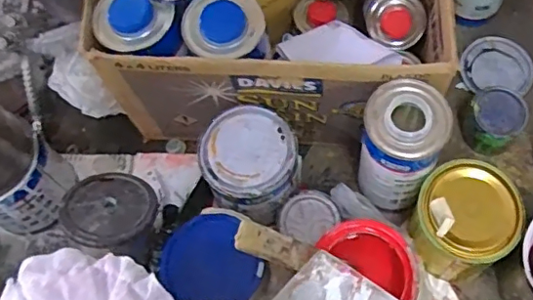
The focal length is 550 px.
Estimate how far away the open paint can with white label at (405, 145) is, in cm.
58.9
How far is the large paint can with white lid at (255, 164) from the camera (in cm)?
61.9
